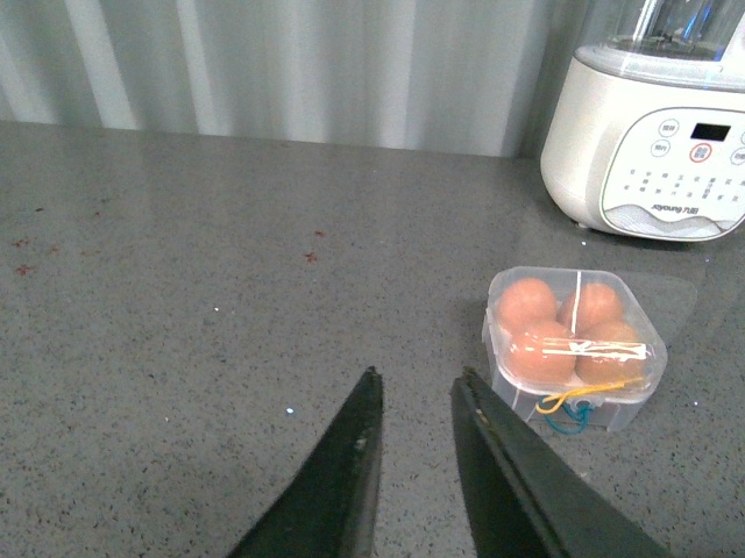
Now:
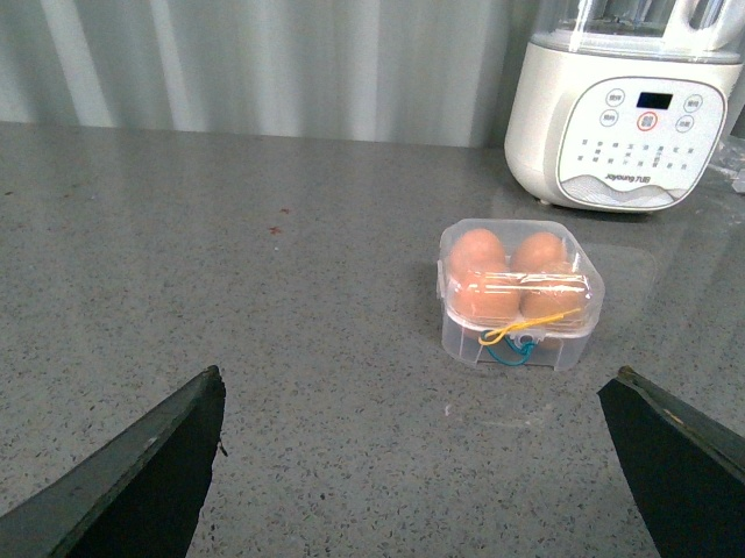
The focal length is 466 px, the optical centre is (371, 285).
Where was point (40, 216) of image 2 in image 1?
[73, 238]
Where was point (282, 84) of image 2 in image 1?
[310, 89]
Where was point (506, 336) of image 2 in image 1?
[564, 402]
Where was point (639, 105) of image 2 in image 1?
[694, 136]
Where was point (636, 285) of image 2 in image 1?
[683, 327]
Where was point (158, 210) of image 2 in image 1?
[191, 232]
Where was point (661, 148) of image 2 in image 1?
[713, 179]
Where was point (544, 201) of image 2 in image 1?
[582, 225]
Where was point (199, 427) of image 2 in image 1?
on the gripper
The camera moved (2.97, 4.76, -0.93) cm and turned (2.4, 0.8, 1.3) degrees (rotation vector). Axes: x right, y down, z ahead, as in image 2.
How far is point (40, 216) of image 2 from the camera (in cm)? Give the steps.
Same point in image 1: (73, 238)
Lens distortion: small
With the camera's turn undone = (73, 238) rotated by (-2.4, -0.8, -1.3) degrees = (64, 264)
Shift in y = 264 − 216 = 48 px
Pixels from centre = 264 − 285 = -21 px
Depth = (focal length × move down − pixels from centre × move ahead) ÷ shift = (466 × 4.76 − (-21) × (-0.93)) ÷ 48 = (2218.16 − 19.53) ÷ 48 = 2198.63 ÷ 48 = 45.8 cm
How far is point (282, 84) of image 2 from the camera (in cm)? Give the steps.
Same point in image 1: (310, 89)
Lens distortion: small
With the camera's turn undone = (310, 89) rotated by (-2.4, -0.8, -1.3) degrees = (300, 113)
Shift in y = 113 − 84 = 29 px
Pixels from centre = 113 − 285 = -172 px
Depth = (focal length × move down − pixels from centre × move ahead) ÷ shift = (466 × 4.76 − (-172) × (-0.93)) ÷ 29 = (2218.16 − 159.96) ÷ 29 = 2058.2 ÷ 29 = 71.0 cm
